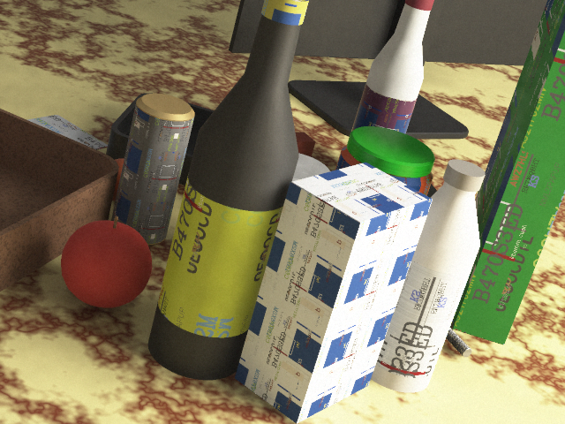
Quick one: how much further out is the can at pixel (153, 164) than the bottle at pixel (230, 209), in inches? 7.4
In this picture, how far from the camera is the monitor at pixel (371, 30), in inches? 57.3
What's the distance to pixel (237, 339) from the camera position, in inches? 34.2
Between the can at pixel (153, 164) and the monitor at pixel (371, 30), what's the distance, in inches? 21.6
